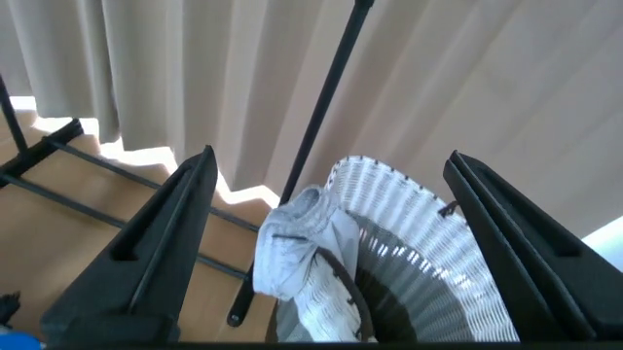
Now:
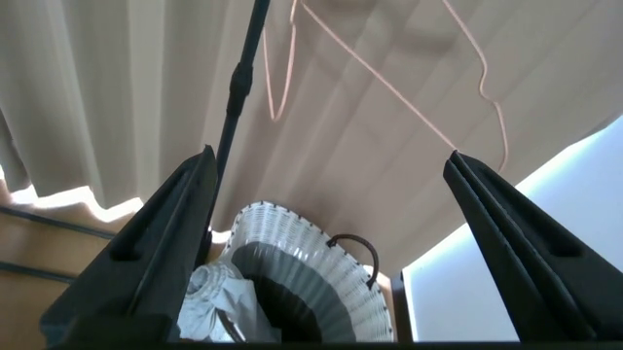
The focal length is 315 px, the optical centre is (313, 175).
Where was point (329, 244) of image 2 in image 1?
[443, 213]
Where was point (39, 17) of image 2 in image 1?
out of view
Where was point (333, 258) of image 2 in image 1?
[446, 231]
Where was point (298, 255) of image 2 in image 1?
[396, 228]
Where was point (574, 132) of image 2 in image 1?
out of view
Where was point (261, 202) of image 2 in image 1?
[360, 157]
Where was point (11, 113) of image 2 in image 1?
[114, 51]
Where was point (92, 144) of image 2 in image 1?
[183, 90]
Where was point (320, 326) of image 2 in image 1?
[415, 324]
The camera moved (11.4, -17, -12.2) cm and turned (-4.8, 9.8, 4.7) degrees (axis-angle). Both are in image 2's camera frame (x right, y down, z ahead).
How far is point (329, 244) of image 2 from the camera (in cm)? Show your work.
Match in image 1: (443, 213)
Lens distortion: small
Corrected for the turn = (443, 213) rotated by (4.8, -9.8, -4.7) degrees = (385, 177)
Disparity in y = 177 - 244 = -67 px
Pixels from centre = 177 - 175 = 2 px
Depth = (focal length · move down - pixels from centre · move ahead) / disparity = (315 · (-17) - 2 · (-12.2)) / (-67) = (-5355 - (-24.4)) / (-67) = -5330.6 / (-67) = 79.6 cm
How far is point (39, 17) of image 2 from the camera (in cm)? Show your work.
Match in image 1: out of view, so can't triangulate
Estimated depth ≈ 64.8 cm
